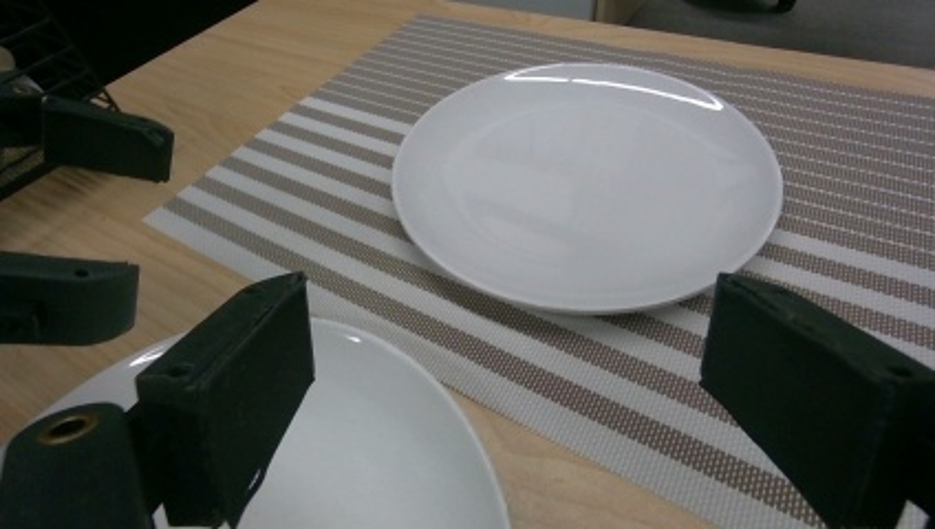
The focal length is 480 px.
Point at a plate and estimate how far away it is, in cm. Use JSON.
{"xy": [589, 179], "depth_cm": 26.8}
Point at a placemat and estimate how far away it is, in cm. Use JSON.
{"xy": [589, 378], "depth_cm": 19.8}
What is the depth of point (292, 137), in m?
0.332
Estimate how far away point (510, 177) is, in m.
0.276
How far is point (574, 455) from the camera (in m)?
0.179
